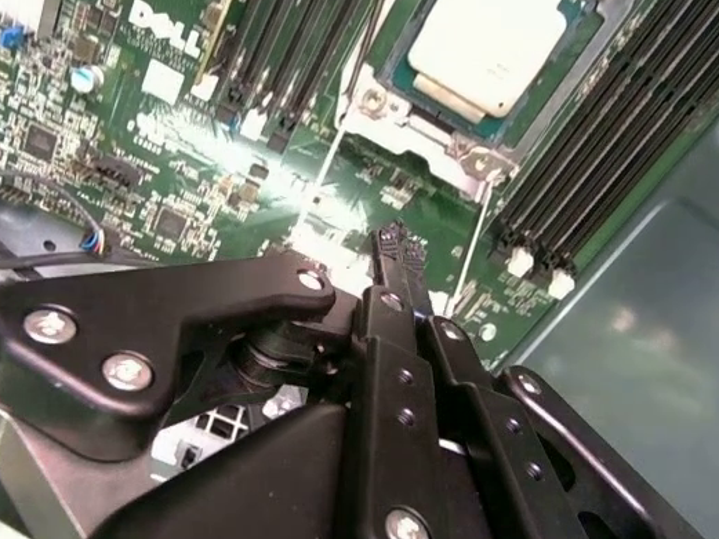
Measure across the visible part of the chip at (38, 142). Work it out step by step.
Real span ≈ 1.3 cm
Edges: (25, 138), (56, 148)
Span in pixels = √((56 - 25)² + (148 - 138)²) = 33 px
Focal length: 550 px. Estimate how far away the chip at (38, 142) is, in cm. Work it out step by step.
Distance from the camera = focal length · real span / span in pixels = 550 · 1.3 / 33 = 21.7 cm
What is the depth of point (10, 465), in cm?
6.9
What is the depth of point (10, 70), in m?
0.202
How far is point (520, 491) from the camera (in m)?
0.080
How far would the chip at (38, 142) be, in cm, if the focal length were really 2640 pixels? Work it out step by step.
Distance from the camera = focal length · real span / span in pixels = 2640 · 1.3 / 33 = 104.0 cm
